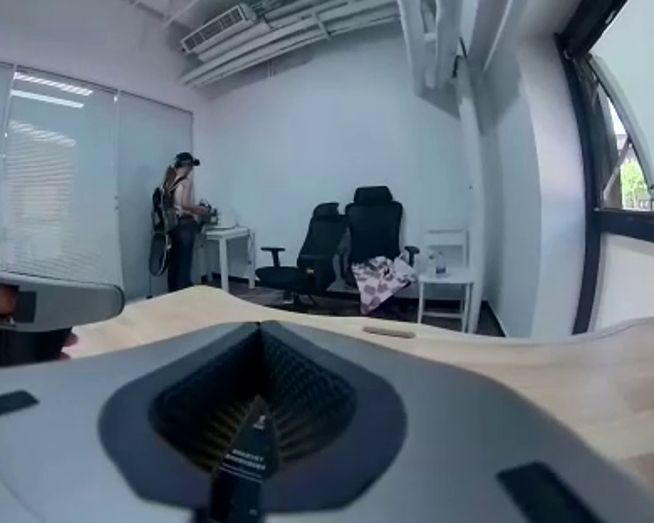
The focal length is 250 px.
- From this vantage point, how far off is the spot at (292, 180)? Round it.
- 263 cm
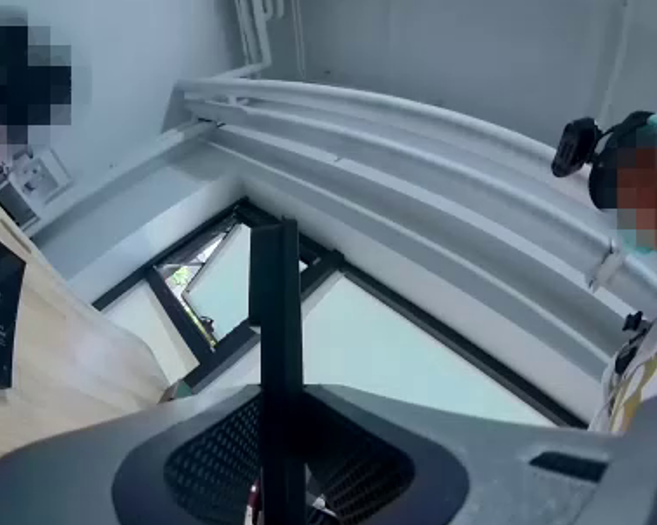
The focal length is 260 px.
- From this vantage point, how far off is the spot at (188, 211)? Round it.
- 160 cm
